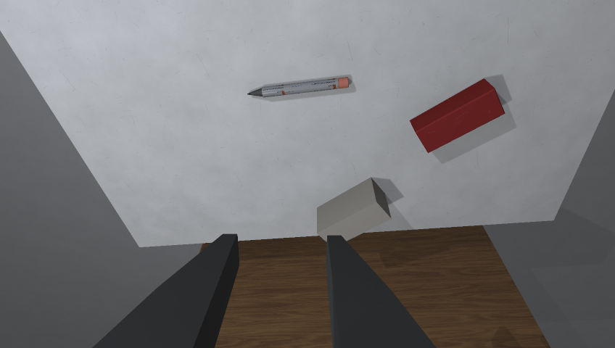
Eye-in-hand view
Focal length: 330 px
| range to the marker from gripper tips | 11 inches |
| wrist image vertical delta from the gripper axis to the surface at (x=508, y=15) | 5 inches up |
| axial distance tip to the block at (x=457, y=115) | 11 inches |
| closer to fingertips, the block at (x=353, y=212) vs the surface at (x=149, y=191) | the block at (x=353, y=212) |
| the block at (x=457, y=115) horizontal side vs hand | right |
